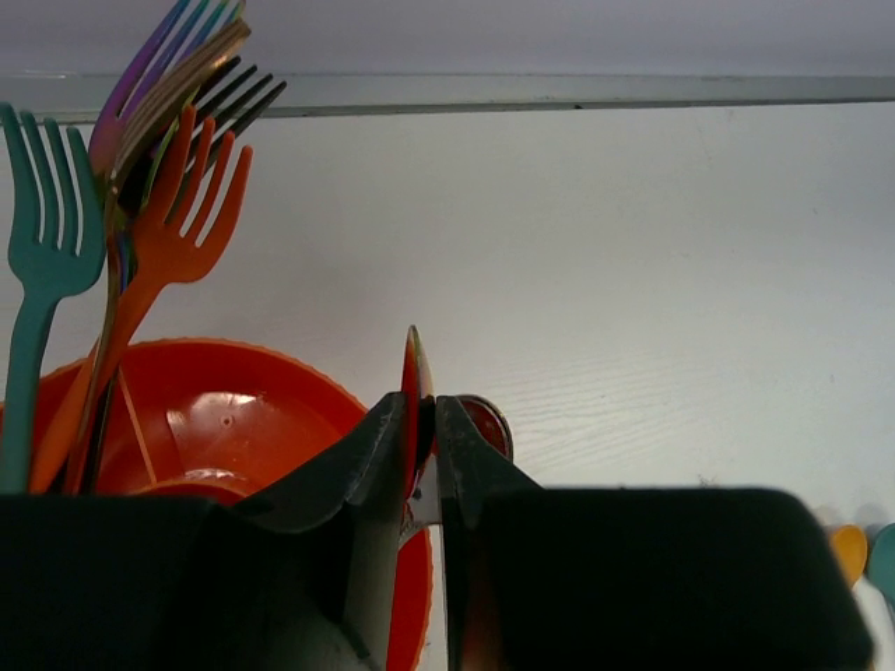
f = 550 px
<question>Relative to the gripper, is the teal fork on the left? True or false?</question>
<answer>true</answer>
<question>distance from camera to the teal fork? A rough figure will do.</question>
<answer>around 14 cm</answer>
